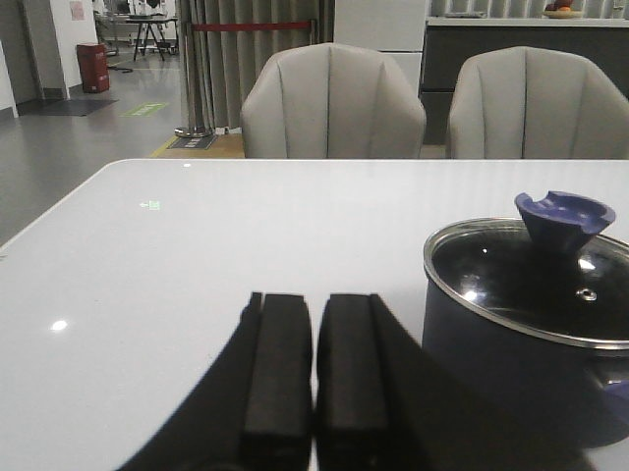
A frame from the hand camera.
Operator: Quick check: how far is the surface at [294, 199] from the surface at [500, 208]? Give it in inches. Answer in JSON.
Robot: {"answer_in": 11.4}
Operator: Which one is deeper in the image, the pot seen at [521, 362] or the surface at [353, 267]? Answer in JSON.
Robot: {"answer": "surface at [353, 267]"}
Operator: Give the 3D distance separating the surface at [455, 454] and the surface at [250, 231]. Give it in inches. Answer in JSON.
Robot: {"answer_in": 21.3}
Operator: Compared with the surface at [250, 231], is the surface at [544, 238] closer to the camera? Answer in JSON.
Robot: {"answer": true}
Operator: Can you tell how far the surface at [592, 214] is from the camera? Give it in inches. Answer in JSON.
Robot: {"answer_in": 12.4}
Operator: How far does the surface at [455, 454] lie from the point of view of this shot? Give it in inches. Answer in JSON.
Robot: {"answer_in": 2.7}
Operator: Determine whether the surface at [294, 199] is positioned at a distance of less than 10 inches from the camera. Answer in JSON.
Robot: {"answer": false}
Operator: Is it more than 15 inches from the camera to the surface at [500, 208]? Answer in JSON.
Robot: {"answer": true}
